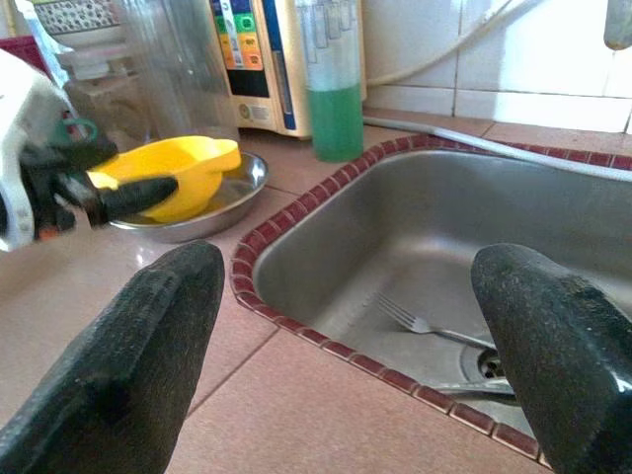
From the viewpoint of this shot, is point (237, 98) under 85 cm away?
Yep

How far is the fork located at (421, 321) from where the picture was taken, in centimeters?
I'd estimate 45.5 cm.

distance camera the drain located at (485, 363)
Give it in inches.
The camera is 15.9 in from the drain located at (485, 363).

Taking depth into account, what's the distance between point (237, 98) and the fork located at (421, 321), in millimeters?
Estimated: 361 mm.

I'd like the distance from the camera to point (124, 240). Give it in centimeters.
Close to 37.8 cm.

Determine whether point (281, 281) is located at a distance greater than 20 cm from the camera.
Yep

